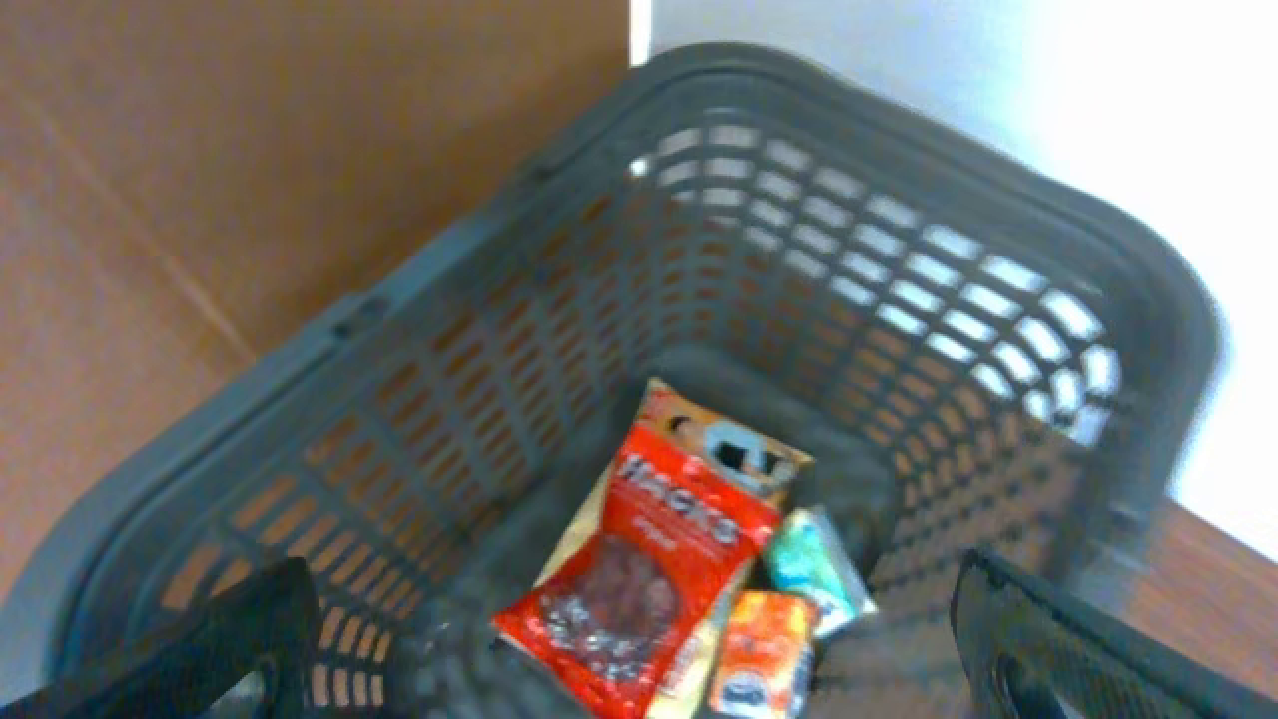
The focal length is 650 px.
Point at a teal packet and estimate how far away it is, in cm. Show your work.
Location: (805, 558)
Edges: (785, 522), (842, 627)
Apparent size = √((842 - 785)² + (627 - 522)²) = 119 px
Physical size ≈ 7.3 cm
Depth = focal length × physical size / apparent size = 650 × 7.3 / 119 = 39.9 cm
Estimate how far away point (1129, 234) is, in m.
0.30
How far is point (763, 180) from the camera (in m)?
0.42
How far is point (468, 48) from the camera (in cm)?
46.3
